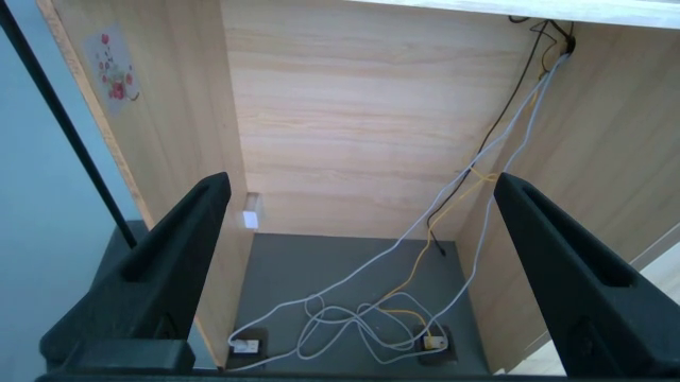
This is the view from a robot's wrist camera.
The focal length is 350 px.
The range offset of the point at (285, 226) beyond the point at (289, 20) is 495 millimetres.
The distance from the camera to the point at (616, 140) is 666 millimetres.
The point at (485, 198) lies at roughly 1127 millimetres from the camera.
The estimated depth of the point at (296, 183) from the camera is 1108 millimetres.
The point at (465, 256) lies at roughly 1241 millimetres from the camera.
